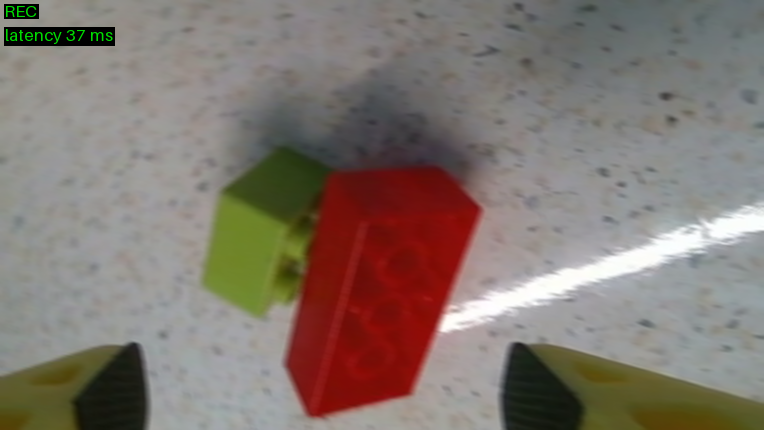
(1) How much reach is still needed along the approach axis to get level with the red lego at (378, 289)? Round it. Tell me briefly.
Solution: 0.05 m along the approach axis.
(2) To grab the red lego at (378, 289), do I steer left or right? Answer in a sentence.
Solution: It's right for the red lego at (378, 289).
